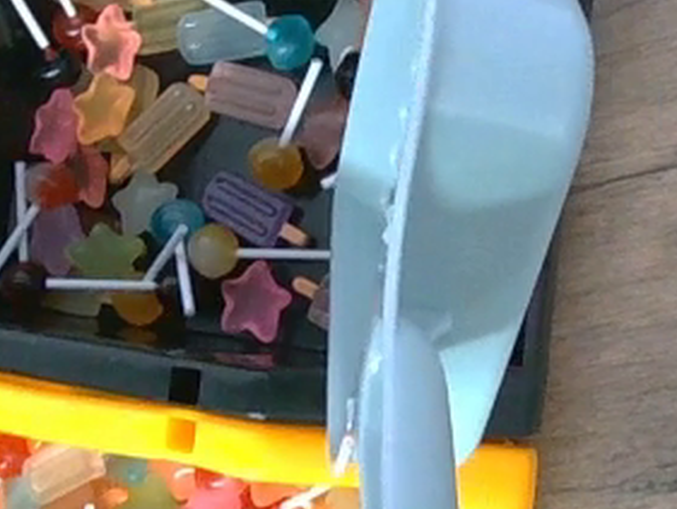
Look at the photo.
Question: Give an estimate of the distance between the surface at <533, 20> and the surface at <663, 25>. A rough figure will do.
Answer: 4 inches.

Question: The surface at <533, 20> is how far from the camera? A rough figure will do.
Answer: 5 inches.

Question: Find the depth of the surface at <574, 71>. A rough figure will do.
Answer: 5 inches.

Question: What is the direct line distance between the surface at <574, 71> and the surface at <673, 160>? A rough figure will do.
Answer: 4 inches.

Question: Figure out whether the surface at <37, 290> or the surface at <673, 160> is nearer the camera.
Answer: The surface at <673, 160>.

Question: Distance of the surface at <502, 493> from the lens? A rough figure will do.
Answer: 7 inches.

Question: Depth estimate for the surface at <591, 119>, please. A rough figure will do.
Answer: 9 inches.

